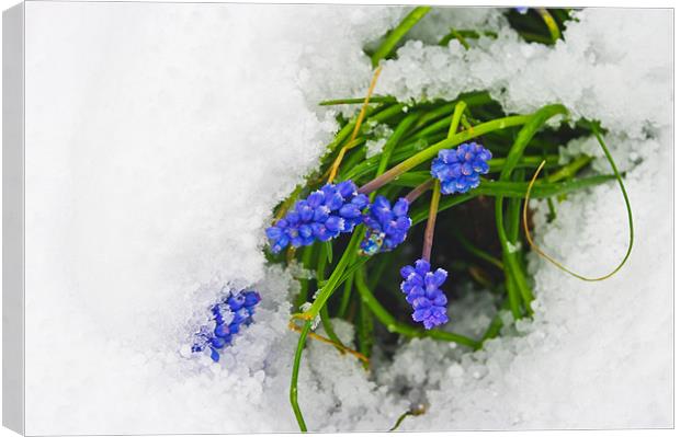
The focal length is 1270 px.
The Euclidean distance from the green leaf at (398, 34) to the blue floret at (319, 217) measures 0.111 meters.
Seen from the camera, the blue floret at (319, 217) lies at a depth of 0.426 meters.
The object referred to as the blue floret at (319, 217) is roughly 0.036 meters long.
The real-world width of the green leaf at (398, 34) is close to 0.005 meters.
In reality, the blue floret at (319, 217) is 0.016 meters wide.
